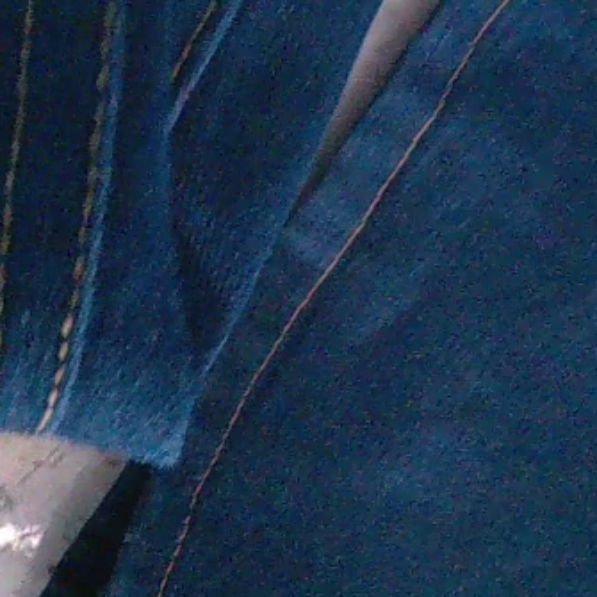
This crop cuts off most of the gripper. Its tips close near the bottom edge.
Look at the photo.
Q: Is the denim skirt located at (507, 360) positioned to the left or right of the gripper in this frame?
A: Relative to my fingers, the denim skirt located at (507, 360) is on my right.
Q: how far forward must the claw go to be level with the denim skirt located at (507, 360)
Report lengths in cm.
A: Projected onto the approach axis, the distance from the fingertips to the denim skirt located at (507, 360) comes to 8.2 cm.
